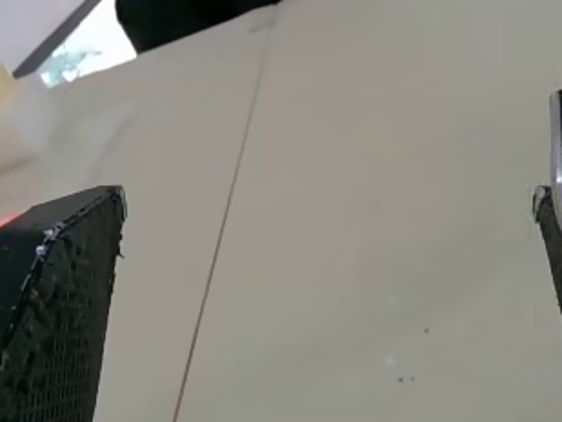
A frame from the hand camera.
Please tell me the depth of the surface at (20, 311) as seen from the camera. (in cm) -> 6.7
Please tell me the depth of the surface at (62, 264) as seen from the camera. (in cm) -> 7.7
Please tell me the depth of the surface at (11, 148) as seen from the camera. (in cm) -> 60.2
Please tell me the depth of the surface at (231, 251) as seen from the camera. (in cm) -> 38.3
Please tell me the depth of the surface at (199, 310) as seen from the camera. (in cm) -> 35.2
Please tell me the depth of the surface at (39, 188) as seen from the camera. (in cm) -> 55.7
